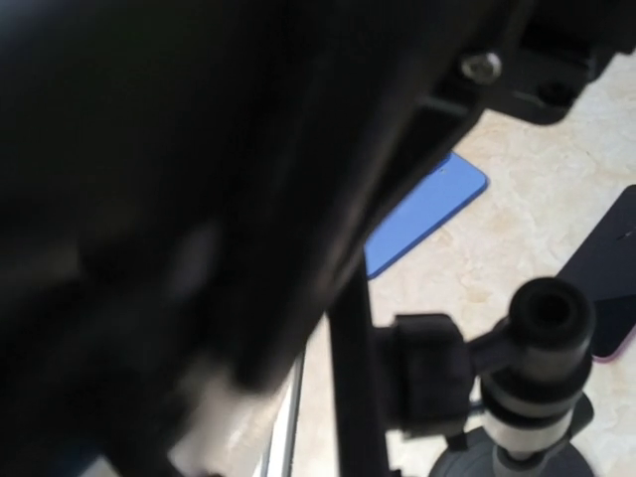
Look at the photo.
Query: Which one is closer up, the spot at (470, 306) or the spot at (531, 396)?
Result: The spot at (531, 396)
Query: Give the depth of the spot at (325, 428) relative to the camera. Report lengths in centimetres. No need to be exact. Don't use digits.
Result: Thirty-seven centimetres
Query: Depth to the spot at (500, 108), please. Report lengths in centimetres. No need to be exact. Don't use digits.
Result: Ten centimetres
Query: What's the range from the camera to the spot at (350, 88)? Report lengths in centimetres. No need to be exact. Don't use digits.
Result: Four centimetres
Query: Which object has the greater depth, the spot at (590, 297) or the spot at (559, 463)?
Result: The spot at (590, 297)
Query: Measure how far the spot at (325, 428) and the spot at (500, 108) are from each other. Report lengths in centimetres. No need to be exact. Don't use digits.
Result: Thirty-two centimetres
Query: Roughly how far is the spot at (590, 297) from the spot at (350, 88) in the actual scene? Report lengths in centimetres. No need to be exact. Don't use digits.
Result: Thirty-six centimetres
